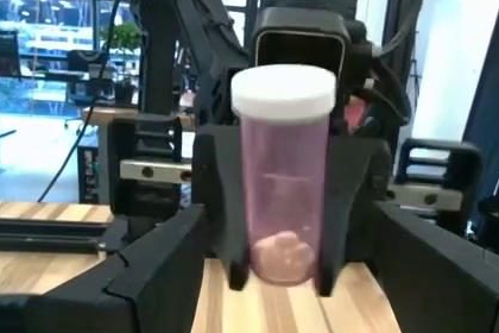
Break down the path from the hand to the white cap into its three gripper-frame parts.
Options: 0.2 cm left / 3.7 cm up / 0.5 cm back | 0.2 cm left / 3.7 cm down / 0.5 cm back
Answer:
0.2 cm left / 3.7 cm up / 0.5 cm back
